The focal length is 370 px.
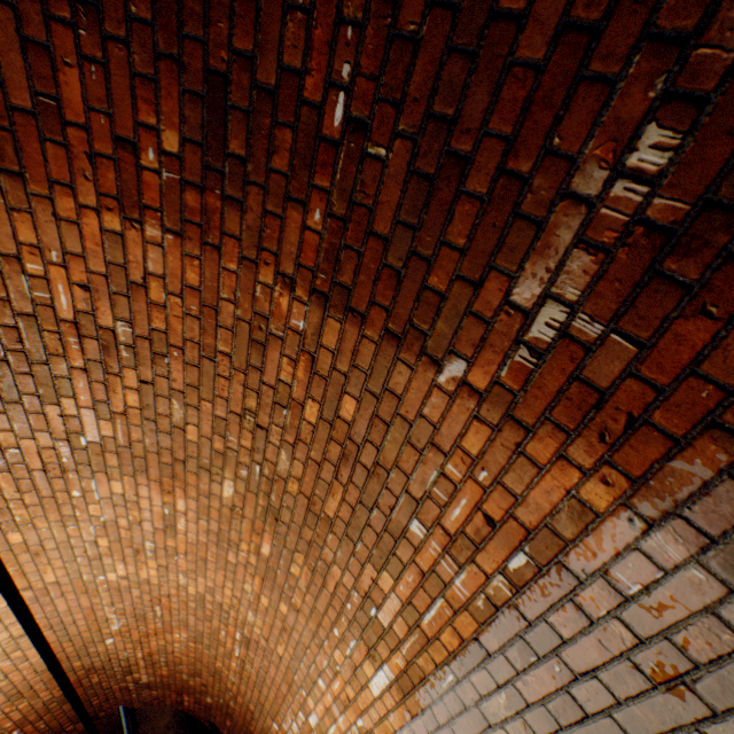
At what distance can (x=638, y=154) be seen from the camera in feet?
2.69

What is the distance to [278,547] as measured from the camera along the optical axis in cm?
262

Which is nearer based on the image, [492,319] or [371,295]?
[492,319]

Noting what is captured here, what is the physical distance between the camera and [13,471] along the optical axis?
2469mm

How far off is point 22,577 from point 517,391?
4297 millimetres

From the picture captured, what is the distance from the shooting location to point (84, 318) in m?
1.93

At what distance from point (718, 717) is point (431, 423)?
1046mm

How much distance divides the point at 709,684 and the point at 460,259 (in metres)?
1.30

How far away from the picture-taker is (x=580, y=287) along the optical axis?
963 mm

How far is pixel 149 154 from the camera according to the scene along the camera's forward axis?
1485mm

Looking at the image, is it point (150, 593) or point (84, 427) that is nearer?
point (84, 427)

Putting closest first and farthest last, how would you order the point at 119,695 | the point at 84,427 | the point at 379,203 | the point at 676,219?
the point at 676,219 < the point at 379,203 < the point at 84,427 < the point at 119,695

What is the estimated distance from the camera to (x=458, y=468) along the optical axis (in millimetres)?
1396

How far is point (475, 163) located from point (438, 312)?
0.46 m

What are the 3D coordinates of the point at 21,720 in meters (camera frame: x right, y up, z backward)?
(-4.02, -4.11, -4.27)

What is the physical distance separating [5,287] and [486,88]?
2260 mm

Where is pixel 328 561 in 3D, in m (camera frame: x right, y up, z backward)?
(-0.24, -1.21, -2.28)

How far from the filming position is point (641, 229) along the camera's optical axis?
0.85m

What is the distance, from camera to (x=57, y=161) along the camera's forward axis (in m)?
1.51

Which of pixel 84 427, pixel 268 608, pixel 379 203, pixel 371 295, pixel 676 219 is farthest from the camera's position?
pixel 268 608

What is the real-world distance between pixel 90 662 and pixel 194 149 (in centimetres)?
602

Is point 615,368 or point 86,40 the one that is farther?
point 86,40

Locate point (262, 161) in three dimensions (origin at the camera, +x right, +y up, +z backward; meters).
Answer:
(-0.40, 0.79, -1.40)
